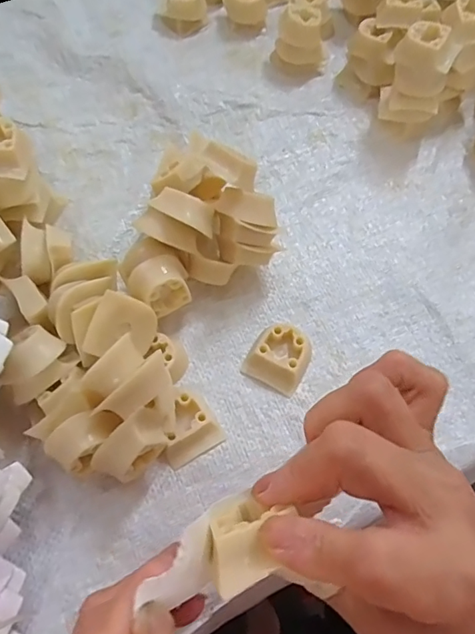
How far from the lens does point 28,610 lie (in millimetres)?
255

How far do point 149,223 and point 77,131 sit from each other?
170 millimetres

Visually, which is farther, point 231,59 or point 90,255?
point 231,59

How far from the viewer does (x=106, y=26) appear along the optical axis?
46.3 cm

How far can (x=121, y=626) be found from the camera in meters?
0.147

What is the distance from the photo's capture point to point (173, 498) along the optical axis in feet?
0.945

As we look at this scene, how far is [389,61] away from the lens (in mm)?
417

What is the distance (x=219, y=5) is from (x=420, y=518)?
20.27 inches

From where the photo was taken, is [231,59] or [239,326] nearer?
[239,326]

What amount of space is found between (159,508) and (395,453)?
0.171m

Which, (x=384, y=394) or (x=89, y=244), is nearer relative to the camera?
(x=384, y=394)

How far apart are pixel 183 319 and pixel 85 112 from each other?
0.719 feet

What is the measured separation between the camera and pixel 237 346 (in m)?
0.335

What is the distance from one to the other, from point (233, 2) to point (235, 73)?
8.0cm

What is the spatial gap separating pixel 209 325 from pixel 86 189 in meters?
0.156

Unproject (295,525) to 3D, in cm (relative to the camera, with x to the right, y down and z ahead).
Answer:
(1.9, 6.8, 15.8)

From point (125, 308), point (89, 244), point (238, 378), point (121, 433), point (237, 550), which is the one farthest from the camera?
point (89, 244)

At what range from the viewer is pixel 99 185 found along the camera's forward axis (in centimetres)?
38.9

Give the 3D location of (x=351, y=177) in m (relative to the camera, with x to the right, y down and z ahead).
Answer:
(0.095, -0.115, 0.405)

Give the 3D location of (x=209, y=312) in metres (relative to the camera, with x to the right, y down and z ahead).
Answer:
(-0.020, -0.003, 0.345)

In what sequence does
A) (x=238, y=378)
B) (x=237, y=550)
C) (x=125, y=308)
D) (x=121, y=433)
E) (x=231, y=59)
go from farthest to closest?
(x=231, y=59), (x=238, y=378), (x=125, y=308), (x=121, y=433), (x=237, y=550)

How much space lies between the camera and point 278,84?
448mm

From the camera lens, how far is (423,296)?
1.173 ft
